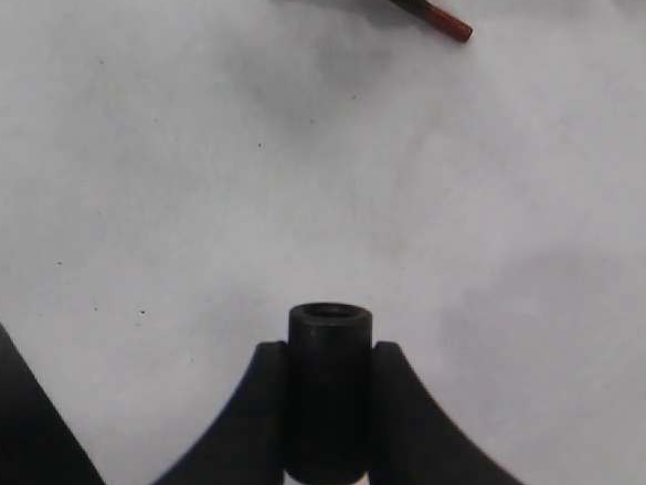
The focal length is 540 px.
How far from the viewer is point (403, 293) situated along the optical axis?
30.0 cm

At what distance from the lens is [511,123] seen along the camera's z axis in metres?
0.307

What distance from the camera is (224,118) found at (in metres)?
0.299

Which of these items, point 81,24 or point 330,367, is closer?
point 330,367

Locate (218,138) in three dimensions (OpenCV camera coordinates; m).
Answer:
(-0.058, -0.057, 0.298)

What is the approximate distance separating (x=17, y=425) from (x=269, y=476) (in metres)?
0.263

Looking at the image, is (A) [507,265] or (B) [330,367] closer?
(B) [330,367]

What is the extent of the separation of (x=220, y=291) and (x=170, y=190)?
61mm

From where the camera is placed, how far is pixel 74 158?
0.963ft

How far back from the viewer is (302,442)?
0.107 metres

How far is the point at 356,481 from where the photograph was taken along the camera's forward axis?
11.0 cm

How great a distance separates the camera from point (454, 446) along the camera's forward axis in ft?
0.265

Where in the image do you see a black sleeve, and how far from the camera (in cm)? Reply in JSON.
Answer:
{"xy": [330, 419], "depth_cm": 10.6}

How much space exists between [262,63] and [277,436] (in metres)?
0.252

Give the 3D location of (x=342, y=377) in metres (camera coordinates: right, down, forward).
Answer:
(0.004, 0.026, 0.107)

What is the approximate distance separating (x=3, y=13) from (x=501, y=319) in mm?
319

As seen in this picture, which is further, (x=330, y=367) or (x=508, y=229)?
(x=508, y=229)

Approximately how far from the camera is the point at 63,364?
28.8 centimetres
